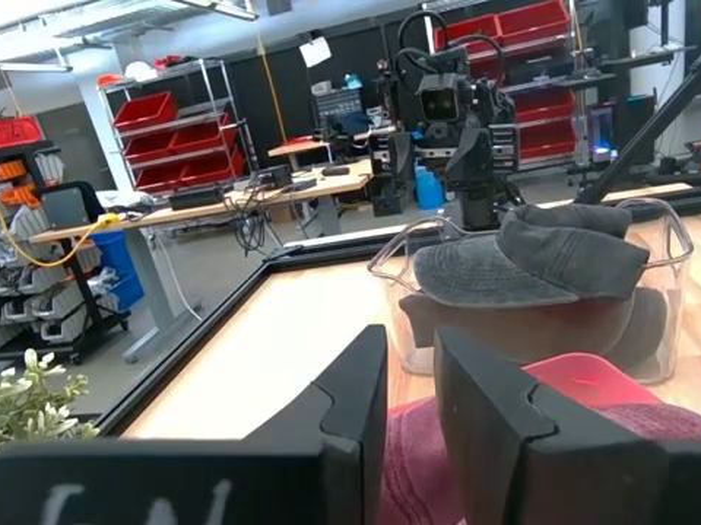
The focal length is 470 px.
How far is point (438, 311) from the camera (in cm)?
41.0
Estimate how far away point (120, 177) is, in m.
4.873
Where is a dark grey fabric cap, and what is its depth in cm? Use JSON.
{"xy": [532, 264], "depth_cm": 36.9}
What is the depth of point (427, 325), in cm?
42.5
